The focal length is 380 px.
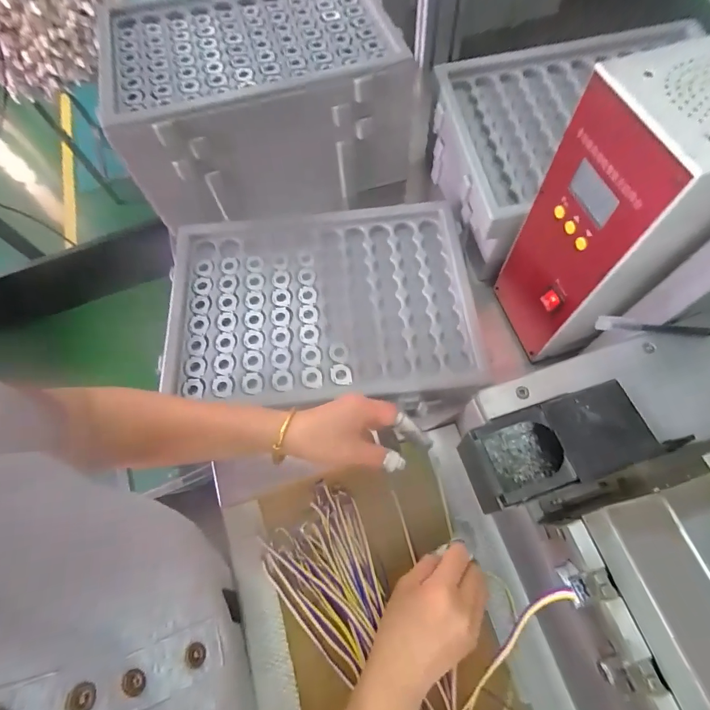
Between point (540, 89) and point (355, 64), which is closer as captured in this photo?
point (355, 64)

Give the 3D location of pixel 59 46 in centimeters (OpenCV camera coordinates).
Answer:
(-86.3, -90.4, 114.5)

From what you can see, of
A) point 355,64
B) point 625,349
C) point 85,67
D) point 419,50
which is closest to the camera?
point 625,349

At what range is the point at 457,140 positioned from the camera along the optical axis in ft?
1.827

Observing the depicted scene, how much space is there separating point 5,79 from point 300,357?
1.676 m

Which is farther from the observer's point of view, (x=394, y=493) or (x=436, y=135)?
(x=436, y=135)

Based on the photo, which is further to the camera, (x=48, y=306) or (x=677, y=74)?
(x=48, y=306)

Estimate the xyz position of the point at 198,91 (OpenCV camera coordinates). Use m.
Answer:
(-0.198, -0.335, 0.492)

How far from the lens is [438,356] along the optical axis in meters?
0.470

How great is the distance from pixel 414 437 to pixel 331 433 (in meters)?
0.081

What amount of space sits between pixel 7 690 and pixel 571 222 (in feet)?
1.521

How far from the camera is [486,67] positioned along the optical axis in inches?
21.56

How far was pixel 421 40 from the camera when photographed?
0.818m

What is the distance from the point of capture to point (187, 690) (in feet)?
0.686

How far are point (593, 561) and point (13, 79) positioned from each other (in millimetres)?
1972

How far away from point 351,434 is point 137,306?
779mm

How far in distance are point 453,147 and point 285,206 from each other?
0.276 m

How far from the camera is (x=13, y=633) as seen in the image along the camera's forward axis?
175 millimetres

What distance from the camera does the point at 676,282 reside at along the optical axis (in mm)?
310

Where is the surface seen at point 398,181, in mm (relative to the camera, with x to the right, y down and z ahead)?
(74, -295, 646)

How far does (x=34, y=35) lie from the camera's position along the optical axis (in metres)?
1.115

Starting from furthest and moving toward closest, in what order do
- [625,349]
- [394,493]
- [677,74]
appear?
1. [394,493]
2. [625,349]
3. [677,74]

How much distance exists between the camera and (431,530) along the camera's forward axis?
393 millimetres
